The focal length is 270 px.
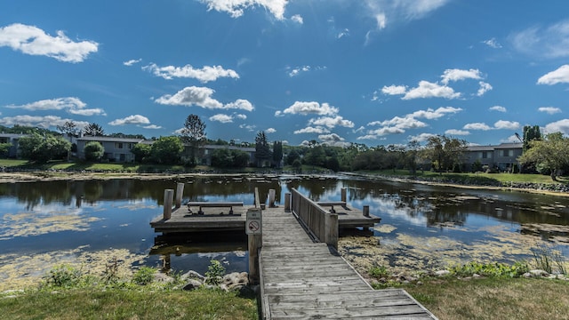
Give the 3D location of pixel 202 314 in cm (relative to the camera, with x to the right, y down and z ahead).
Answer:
(-135, 254, 445)

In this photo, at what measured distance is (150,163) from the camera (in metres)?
58.1

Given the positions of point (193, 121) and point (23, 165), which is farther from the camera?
point (193, 121)

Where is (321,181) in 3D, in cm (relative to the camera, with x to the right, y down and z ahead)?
(590, 348, 4331)

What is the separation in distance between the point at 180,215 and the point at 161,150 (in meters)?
49.7

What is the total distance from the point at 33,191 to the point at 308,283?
92.0ft

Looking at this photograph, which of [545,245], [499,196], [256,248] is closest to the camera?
[256,248]

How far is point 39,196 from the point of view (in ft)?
66.5

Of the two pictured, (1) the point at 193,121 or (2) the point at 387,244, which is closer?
(2) the point at 387,244

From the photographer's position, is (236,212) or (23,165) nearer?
(236,212)

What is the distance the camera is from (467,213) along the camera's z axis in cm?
1800

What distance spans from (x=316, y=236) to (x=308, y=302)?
4298mm

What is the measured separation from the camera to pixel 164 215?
11695 millimetres

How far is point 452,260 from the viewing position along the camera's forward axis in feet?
30.3

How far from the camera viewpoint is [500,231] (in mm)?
13352

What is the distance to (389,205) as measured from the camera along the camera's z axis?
20.8 m

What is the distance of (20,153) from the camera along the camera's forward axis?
5288 cm

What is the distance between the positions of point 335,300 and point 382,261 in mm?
5431

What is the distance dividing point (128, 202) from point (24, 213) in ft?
18.2

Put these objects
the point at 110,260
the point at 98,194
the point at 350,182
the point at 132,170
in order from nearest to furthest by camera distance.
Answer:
1. the point at 110,260
2. the point at 98,194
3. the point at 350,182
4. the point at 132,170

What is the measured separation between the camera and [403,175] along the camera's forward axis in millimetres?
59000

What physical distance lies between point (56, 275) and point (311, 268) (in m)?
5.98

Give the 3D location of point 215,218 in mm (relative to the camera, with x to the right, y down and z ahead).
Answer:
(-3088, 2609, 12141)
